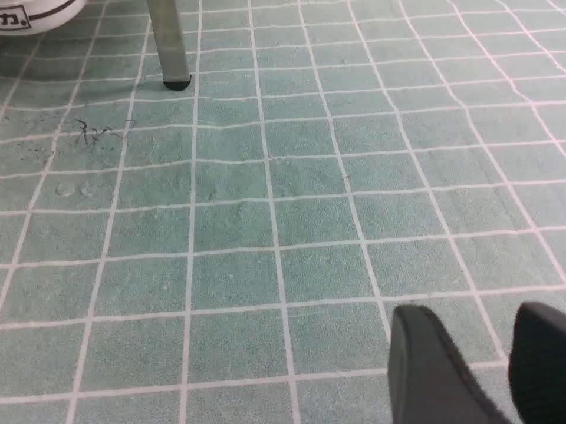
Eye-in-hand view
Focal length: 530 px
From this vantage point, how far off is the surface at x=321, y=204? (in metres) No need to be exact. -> About 0.33 metres.
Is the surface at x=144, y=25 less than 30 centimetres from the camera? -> Nope.
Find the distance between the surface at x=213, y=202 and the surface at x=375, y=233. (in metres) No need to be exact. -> About 0.10 metres.
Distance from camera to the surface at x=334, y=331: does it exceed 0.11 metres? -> Yep.
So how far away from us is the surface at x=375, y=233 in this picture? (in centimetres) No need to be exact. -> About 31 centimetres.
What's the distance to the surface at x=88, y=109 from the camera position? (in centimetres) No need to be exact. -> About 40 centimetres.
